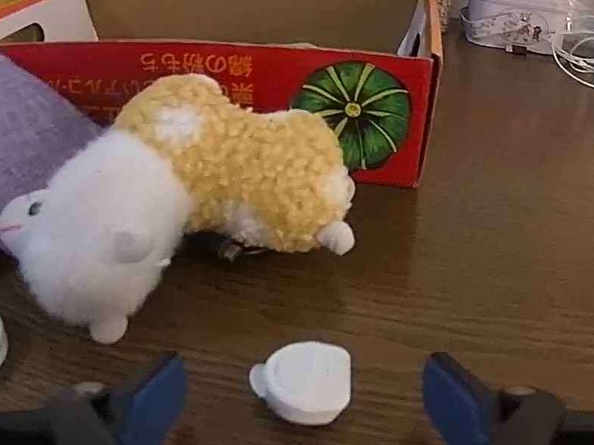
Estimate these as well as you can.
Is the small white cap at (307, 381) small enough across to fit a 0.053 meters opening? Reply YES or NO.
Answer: YES
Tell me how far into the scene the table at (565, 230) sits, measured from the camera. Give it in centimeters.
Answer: 26.5 centimeters
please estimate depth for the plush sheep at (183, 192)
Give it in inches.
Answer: 8.0 inches
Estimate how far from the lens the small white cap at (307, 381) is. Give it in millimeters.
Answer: 170 millimeters
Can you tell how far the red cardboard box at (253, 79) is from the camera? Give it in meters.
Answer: 0.268 meters
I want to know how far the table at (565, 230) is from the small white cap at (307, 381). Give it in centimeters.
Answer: 17.0 centimeters
